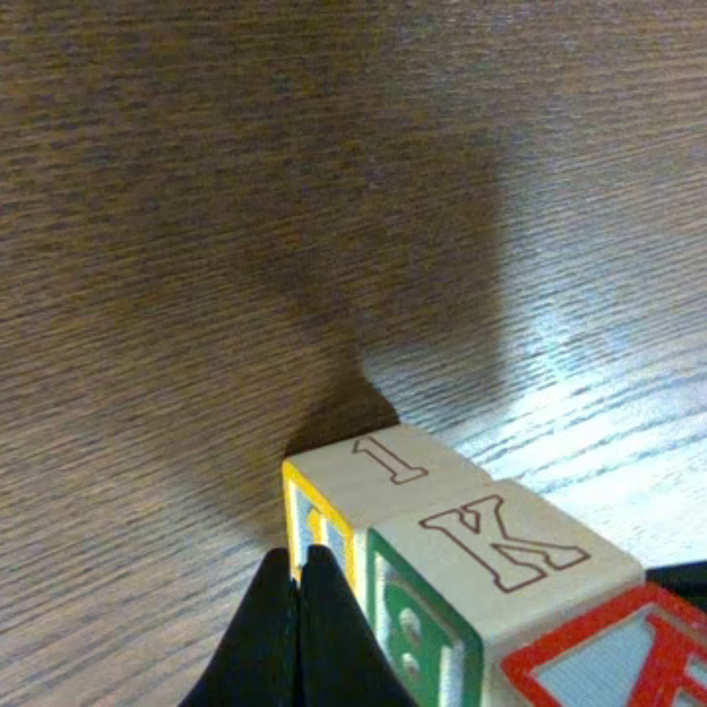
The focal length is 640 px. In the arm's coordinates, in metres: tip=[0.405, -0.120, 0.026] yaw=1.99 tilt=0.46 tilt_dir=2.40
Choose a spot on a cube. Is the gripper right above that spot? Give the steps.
Cube: pixel (491, 568)
Going straight down, the gripper lands at: (223, 475)
Error right in the picture ≈ 0.027 m
Error up in the picture ≈ 0.001 m
Picture right, in the arm's axes = (cos(yaw), sin(yaw)) = (cos(1.99), sin(1.99)) = (-0.407, 0.913)
Picture up, in the arm's axes = (-sin(yaw), cos(yaw)) = (-0.913, -0.407)
Move = error right * picture right + error up * picture up = 0.027 * (-0.407, 0.913) + 0.001 * (-0.913, -0.407) = (-0.012, 0.024) m
Goal = tip + move = (0.405, -0.120) + (-0.012, 0.024) = (0.393, -0.096) m
Length of the move = sqrt((-0.012)^2 + 0.024^2) = 0.027 m
Lined up (within 0.02 m)? 0.027 >= 0.02, so no
